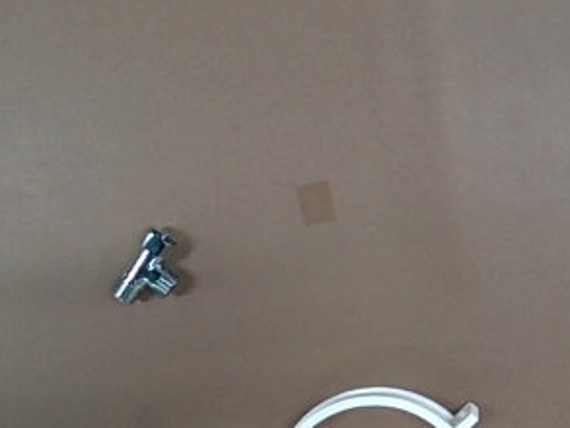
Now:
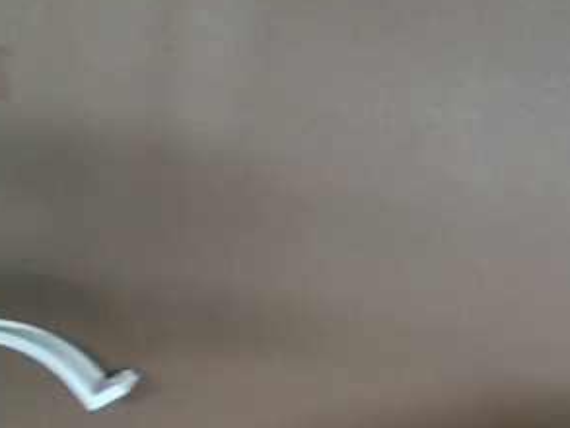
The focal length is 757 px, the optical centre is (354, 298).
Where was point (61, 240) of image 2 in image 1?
[395, 314]
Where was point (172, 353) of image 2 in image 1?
[500, 380]
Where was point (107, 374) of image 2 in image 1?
[453, 411]
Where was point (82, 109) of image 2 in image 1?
[389, 210]
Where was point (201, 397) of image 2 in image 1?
[531, 411]
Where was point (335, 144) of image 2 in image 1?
out of view
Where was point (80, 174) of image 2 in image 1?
[399, 259]
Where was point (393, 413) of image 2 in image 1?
out of view
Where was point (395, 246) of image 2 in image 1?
out of view
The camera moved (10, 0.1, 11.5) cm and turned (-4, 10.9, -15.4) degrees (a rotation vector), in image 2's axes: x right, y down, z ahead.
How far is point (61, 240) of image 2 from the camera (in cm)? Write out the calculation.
Match in image 1: (395, 314)
Lens distortion: small
Without the rotation = (395, 314) rotated by (4, -10.9, 15.4) degrees = (253, 253)
Parallax in x = 253 - 61 = 192 px
Pixels from centre = 253 - 354 = -101 px
Depth = (focal length * move right - pixels from centre * move ahead) / parallax = (757 * 10 - (-101) * 11.5) / 192 = (7570 - (-1161.5)) / 192 = 8731.5 / 192 = 45.5 cm
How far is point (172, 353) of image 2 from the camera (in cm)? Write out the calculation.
Match in image 1: (500, 380)
Lens distortion: small
Without the rotation = (500, 380) rotated by (4, -10.9, 15.4) degrees = (336, 342)
Parallax in x = 336 - 172 = 164 px
Pixels from centre = 336 - 354 = -18 px
Depth = (focal length * move right - pixels from centre * move ahead) / parallax = (757 * 10 - (-18) * 11.5) / 164 = (7570 - (-207)) / 164 = 7777 / 164 = 47.4 cm
